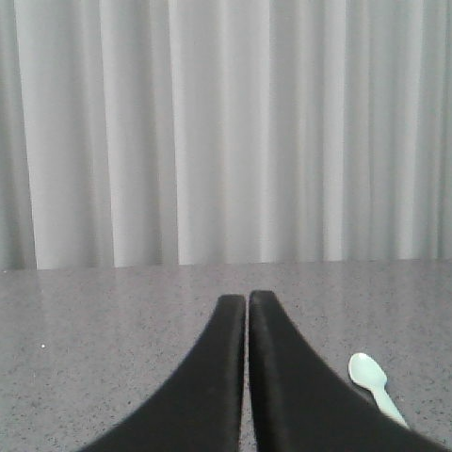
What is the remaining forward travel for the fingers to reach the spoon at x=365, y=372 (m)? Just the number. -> 0.246
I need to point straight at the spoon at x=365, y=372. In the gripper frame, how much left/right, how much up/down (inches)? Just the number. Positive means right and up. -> (4.6, -9.2)
